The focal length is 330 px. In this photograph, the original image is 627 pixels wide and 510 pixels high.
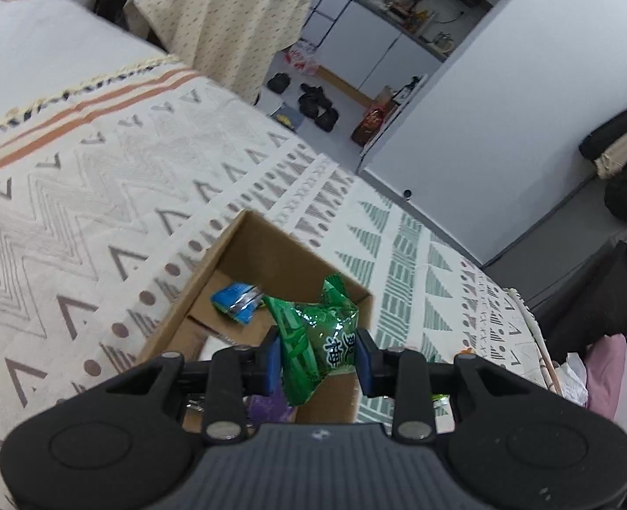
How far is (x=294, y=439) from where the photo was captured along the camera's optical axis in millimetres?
57

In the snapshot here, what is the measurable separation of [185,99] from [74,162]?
27.9 cm

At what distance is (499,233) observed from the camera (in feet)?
5.123

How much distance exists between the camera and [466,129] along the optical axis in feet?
4.291

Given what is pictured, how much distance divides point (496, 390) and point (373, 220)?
535 millimetres

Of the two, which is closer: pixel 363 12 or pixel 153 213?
pixel 153 213

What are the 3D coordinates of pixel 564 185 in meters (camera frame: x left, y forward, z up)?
(-1.264, 1.265, 0.355)

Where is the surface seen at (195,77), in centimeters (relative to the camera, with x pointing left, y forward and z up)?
(24.8, 57.8, 36.9)

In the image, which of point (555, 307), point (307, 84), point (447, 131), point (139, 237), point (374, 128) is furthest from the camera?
point (307, 84)

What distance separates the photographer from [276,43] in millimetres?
757

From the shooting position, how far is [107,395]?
0.203ft

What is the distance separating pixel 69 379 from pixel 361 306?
0.919 feet

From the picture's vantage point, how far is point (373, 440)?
0.056 meters

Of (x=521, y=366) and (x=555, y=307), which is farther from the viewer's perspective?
(x=555, y=307)

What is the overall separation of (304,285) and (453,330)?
332 mm

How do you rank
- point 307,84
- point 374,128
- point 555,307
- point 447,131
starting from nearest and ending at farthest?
1. point 555,307
2. point 447,131
3. point 374,128
4. point 307,84

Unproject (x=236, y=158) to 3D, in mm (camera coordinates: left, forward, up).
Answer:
(126, 506, 157)

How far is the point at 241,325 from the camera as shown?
314 millimetres

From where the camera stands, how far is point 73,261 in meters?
0.259

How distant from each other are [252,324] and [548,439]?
30.0 cm

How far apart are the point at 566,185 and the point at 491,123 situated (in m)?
0.528

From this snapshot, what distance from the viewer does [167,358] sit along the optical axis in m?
0.090

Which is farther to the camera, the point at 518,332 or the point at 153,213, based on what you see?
the point at 518,332
